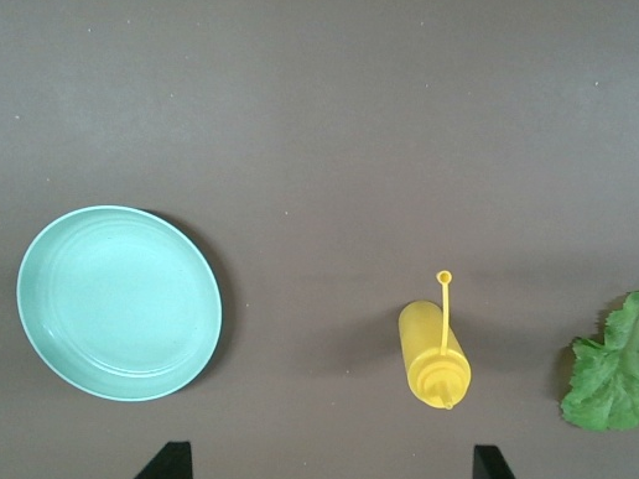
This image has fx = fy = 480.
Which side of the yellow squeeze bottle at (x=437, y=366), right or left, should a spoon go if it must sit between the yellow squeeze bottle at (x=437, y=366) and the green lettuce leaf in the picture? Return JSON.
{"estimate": "right"}

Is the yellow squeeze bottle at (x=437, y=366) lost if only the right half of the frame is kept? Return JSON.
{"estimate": "no"}

